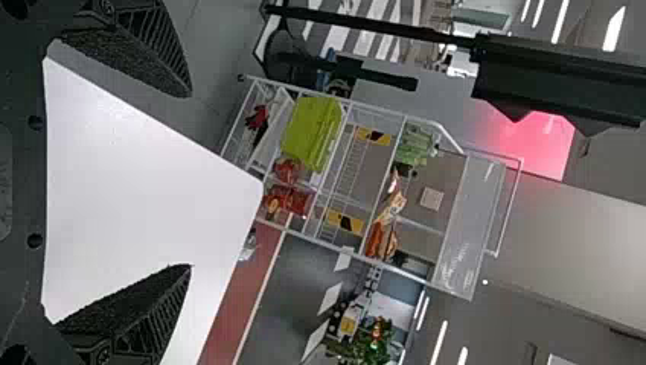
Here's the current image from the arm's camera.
Estimate the distance between the camera and point (547, 350). Give it in feet. Leave out the unit.
Answer:
10.5
Compute the depth of point (35, 76) in camera coordinates. Give it in feet. Leave out the unit.
Answer:
0.3
What's the z-distance of point (416, 344) from the camera? Give it in feet. Leave out the unit.
Answer:
30.0
how about point (261, 286), is it farther than 20 feet from the camera
Answer:
Nope.
6.7 feet — is point (267, 256) closer than that to the camera?
Answer:
Nope.
Taking depth into account, what's the distance between point (547, 350) and point (267, 256)? Give it in feet. Leave out the unit.
Answer:
9.5
So how far away from us is point (305, 304) in this picture? Give it in feet. Leave out the unit.
Answer:
16.7
what depth is point (271, 283) at
Give it in feet. Leave out the unit.
Answer:
11.1
